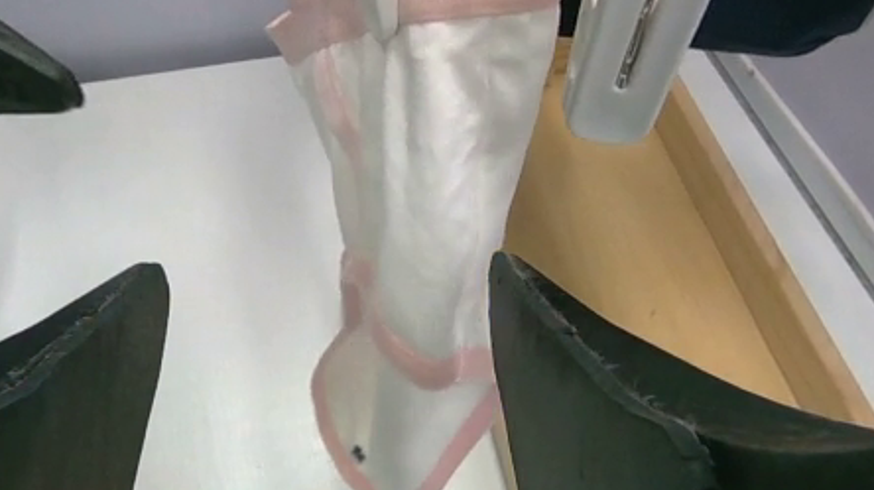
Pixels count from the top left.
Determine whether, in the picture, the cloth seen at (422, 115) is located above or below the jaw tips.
Above.
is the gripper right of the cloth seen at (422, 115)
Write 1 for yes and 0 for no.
0
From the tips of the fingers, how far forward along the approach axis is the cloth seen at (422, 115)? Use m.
0.054 metres.
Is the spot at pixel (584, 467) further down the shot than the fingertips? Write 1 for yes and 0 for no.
1.
